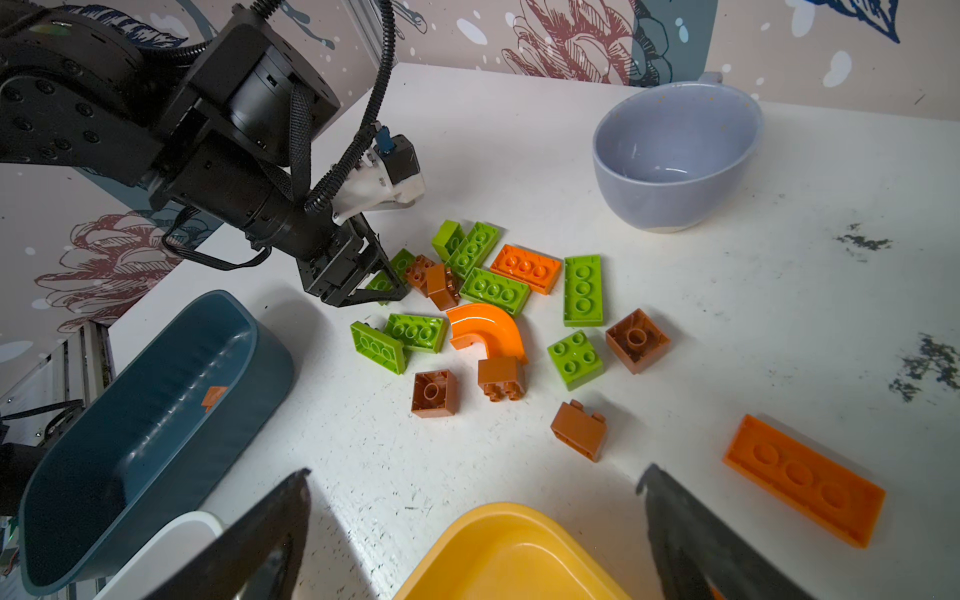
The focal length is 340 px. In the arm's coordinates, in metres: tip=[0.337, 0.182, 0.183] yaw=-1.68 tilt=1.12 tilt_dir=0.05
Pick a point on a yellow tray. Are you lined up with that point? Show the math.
Yellow tray: at (504, 555)
Going straight down, the gripper lands at: (537, 518)
Error right in the picture ≈ -0.035 m
Error up in the picture ≈ -0.014 m
Picture right, in the arm's axes = (cos(yaw), sin(yaw)) = (cos(-1.68), sin(-1.68)) = (-0.109, -0.994)
Picture up, in the arm's axes = (-sin(yaw), cos(yaw)) = (0.994, -0.109)
Move = error right × picture right + error up × picture up = -0.035 × (-0.109, -0.994) + (-0.014) × (0.994, -0.109) = (-0.010, 0.036) m
New position = tip + move = (0.337, 0.182) + (-0.010, 0.036) = (0.327, 0.218) m
Distance to move = √((-0.010)² + 0.036²) = 0.037 m
Lined up (within 0.02 m)? 0.037 ≥ 0.02, so no
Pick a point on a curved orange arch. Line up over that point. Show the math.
Curved orange arch: at (481, 323)
Going straight down, the gripper lands at: (537, 518)
Error right in the picture ≈ -0.044 m
Error up in the picture ≈ 0.148 m
Picture right, in the arm's axes = (cos(yaw), sin(yaw)) = (cos(-1.68), sin(-1.68)) = (-0.109, -0.994)
Picture up, in the arm's axes = (-sin(yaw), cos(yaw)) = (0.994, -0.109)
Move = error right × picture right + error up × picture up = -0.044 × (-0.109, -0.994) + 0.148 × (0.994, -0.109) = (0.152, 0.028) m
New position = tip + move = (0.337, 0.182) + (0.152, 0.028) = (0.489, 0.210) m
Distance to move = √(0.152² + 0.028²) = 0.155 m
Lined up to begin with (within 0.02 m)? 0.155 ≥ 0.02, so no
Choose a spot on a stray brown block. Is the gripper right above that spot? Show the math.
Stray brown block: at (578, 430)
Going straight down, the gripper lands at: (537, 518)
Error right in the picture ≈ 0.026 m
Error up in the picture ≈ 0.048 m
Picture right, in the arm's axes = (cos(yaw), sin(yaw)) = (cos(-1.68), sin(-1.68)) = (-0.109, -0.994)
Picture up, in the arm's axes = (-sin(yaw), cos(yaw)) = (0.994, -0.109)
Move = error right × picture right + error up × picture up = 0.026 × (-0.109, -0.994) + 0.048 × (0.994, -0.109) = (0.045, -0.031) m
New position = tip + move = (0.337, 0.182) + (0.045, -0.031) = (0.382, 0.151) m
Distance to move = √(0.045² + (-0.031)²) = 0.055 m
Lined up (within 0.02 m)? 0.055 ≥ 0.02, so no
